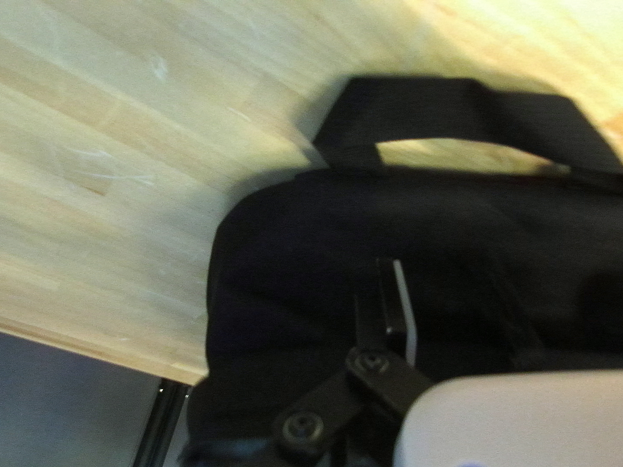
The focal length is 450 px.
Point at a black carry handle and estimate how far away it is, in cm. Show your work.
Position in the image: (388, 109)
Edges: (326, 117), (605, 141)
Apparent size = sqrt((605 - 326)^2 + (141 - 117)^2) = 280 px
Actual size ≈ 10.4 cm
Depth = focal length * actual size / apparent size = 450 * 10.4 / 280 = 16.7 cm
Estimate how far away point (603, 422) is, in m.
0.07
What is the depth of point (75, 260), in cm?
33.7
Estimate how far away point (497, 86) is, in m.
0.17
